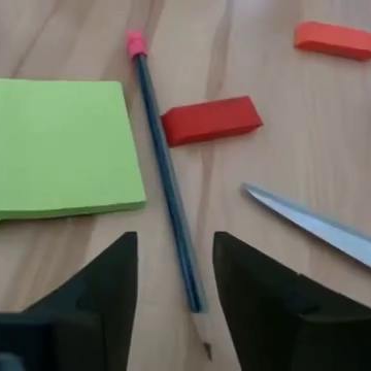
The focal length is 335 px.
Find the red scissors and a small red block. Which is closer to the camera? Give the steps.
Red scissors: at (347, 247), depth ~ 14.0 cm
Small red block: at (211, 120), depth ~ 17.1 cm
Comparison: 14.0 < 17.1
Answer: red scissors
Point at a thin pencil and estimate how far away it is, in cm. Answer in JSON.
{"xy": [165, 176], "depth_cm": 15.7}
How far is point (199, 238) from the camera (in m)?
0.145
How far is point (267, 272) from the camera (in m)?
0.075
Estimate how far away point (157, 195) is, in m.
0.155
